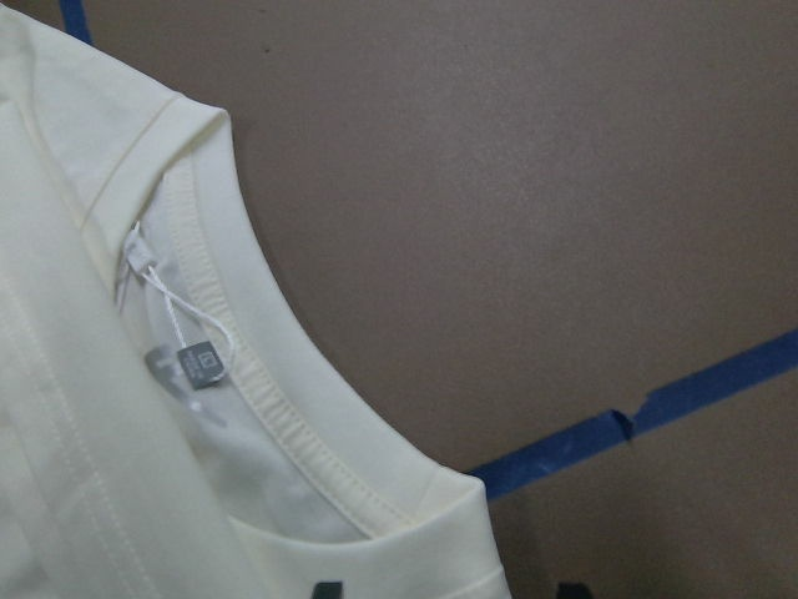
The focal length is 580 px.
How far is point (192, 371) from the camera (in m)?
0.195
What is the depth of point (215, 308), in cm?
20.2
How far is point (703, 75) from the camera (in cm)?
20.6
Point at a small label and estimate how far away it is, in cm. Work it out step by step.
Position in the image: (201, 362)
Edge pixels: (192, 346), (210, 383)
Apparent size = sqrt((210 - 192)^2 + (383 - 346)^2) = 41 px
Physical size ≈ 1.5 cm
Depth = focal length * physical size / apparent size = 580 * 1.5 / 41 = 21.2 cm
